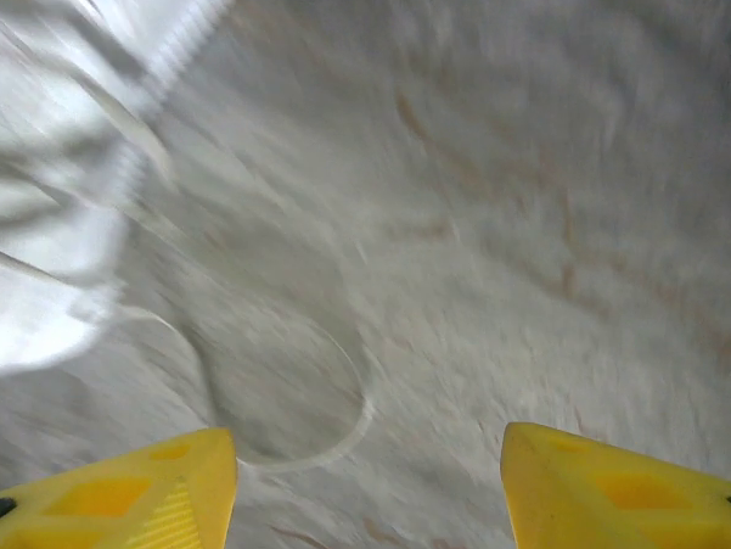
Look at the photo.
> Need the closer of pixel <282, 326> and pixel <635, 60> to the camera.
pixel <635, 60>
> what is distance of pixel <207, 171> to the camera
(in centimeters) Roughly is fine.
about 19 centimeters
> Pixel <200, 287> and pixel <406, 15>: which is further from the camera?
pixel <200, 287>
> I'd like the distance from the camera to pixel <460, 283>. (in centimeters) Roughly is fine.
about 17 centimeters
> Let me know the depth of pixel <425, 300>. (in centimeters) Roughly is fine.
about 17 centimeters
